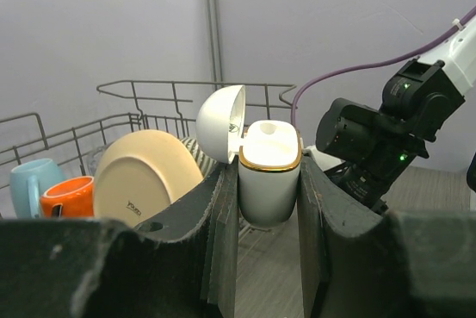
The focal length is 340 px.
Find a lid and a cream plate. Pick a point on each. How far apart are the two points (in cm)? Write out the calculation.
Lid: pixel (220, 118), depth: about 11.6 cm
Cream plate: pixel (146, 171), depth: about 38.8 cm
Gap across the image: about 14.3 cm
Depth gap = 38.8 - 11.6 = 27.2 cm
Distance = sqrt(gap across the image^2 + depth gap^2) = sqrt(14.3^2 + 27.2^2) = 30.7 cm
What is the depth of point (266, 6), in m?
0.934
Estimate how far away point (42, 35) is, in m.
0.625
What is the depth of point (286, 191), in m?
0.118
